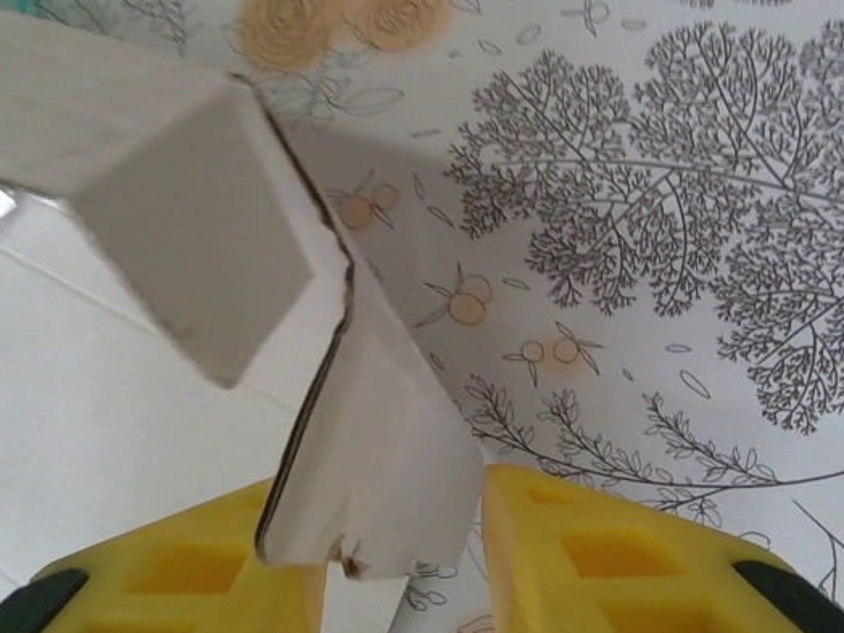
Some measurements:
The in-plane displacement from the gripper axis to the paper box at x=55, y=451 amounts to 12.8 centimetres left and 9.3 centimetres down.
